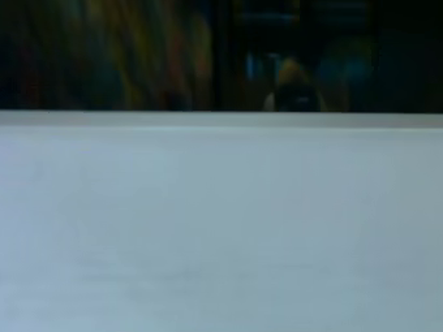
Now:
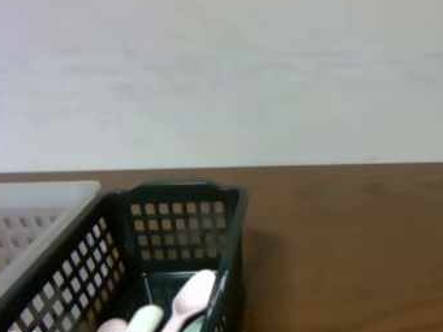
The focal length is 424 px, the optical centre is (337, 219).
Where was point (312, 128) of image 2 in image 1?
[296, 325]
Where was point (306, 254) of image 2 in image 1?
out of view
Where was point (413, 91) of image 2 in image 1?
[386, 294]
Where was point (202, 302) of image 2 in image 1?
out of view
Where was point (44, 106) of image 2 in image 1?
[56, 308]
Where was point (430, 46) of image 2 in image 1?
[399, 259]
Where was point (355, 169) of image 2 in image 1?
out of view
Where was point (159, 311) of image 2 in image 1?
out of view
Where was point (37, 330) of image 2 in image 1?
out of view
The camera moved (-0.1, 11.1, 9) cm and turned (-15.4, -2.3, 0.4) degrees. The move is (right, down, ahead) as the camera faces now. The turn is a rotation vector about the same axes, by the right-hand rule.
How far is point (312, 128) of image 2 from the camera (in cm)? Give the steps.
Same point in image 1: (296, 325)
Lens distortion: small
Corrected for the turn = (296, 325) rotated by (15.4, 2.3, -0.4) degrees = (315, 209)
Parallax in y = 209 - 128 = 81 px
Pixels from centre = 209 - 219 = -10 px
Depth = (focal length * move down - pixels from centre * move ahead) / parallax = (424 * 11.1 - (-10) * 9) / 81 = (4706.4 - (-90)) / 81 = 4796.4 / 81 = 59.2 cm
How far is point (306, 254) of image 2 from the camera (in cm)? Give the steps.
Same point in image 1: out of view, so can't triangulate
Depth: about 42.5 cm
